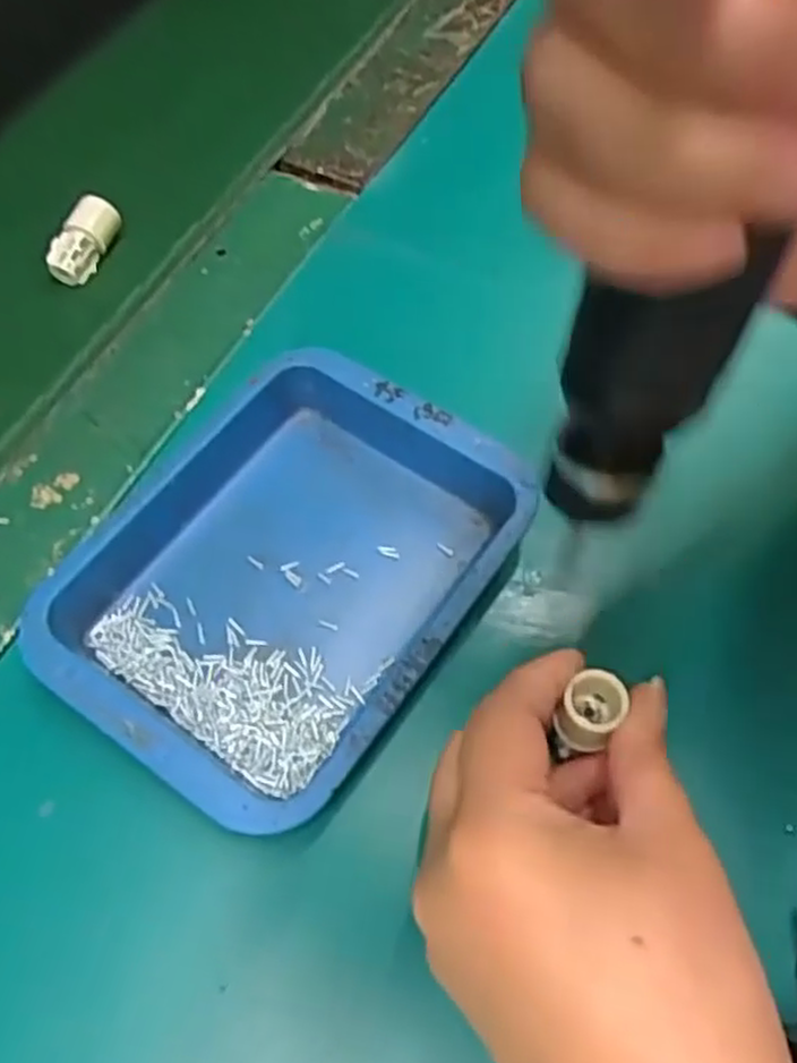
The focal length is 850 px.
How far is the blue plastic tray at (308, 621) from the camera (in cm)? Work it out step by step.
Endpoints: (428, 400), (142, 765)
Real size ~ 16.2 cm
Size in pixels = sqrt((428 - 142)**2 + (765 - 400)**2) = 464 px
Distance from the camera = focal length * real size / size in pixels = 850 * 16.2 / 464 = 29.7 cm
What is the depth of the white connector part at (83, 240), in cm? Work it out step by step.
Endpoints: (106, 200), (59, 283)
Real size ~ 4.4 cm
Size in pixels = sqrt((106 - 59)**2 + (283 - 200)**2) = 95 px
Distance from the camera = focal length * real size / size in pixels = 850 * 4.4 / 95 = 39.4 cm
